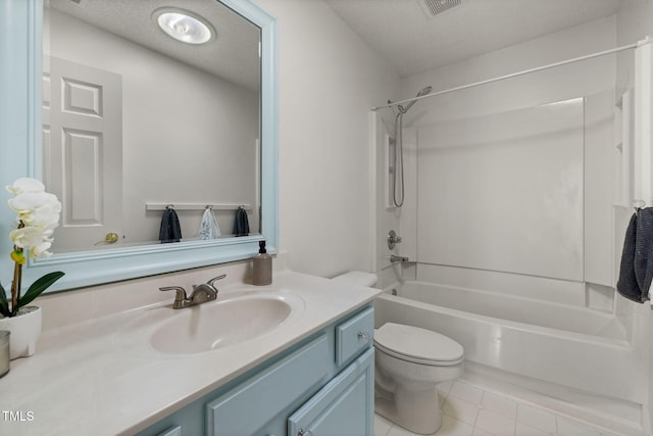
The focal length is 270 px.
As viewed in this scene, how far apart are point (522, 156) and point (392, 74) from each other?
4.20 feet

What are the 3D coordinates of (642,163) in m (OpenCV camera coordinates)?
(1.46, -0.25, 1.23)

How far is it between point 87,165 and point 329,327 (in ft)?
2.78

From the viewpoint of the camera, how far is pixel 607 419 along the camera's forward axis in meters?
1.37

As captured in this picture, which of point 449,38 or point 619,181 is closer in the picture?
point 619,181

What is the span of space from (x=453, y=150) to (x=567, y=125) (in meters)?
0.75

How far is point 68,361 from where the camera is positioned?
55 cm

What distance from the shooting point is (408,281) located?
8.22ft

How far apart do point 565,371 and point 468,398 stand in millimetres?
535

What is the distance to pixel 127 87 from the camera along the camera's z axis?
837 mm

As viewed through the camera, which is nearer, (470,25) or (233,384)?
(233,384)

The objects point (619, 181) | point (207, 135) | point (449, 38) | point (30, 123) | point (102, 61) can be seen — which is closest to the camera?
point (30, 123)

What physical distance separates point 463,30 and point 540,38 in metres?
0.65

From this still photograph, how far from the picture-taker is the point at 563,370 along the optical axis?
1436mm

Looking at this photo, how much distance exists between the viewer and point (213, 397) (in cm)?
52

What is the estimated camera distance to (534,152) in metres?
2.02

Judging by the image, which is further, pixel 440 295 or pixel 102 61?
pixel 440 295

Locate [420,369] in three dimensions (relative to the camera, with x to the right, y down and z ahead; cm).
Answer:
(46, 74, 131)

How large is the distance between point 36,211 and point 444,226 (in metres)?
2.48

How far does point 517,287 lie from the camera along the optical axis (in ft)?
6.82

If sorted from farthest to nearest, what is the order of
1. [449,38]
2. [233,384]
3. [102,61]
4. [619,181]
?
1. [449,38]
2. [619,181]
3. [102,61]
4. [233,384]

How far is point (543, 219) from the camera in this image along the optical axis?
6.53 feet

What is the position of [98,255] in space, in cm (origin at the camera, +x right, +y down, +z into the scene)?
(-65, 11, 76)
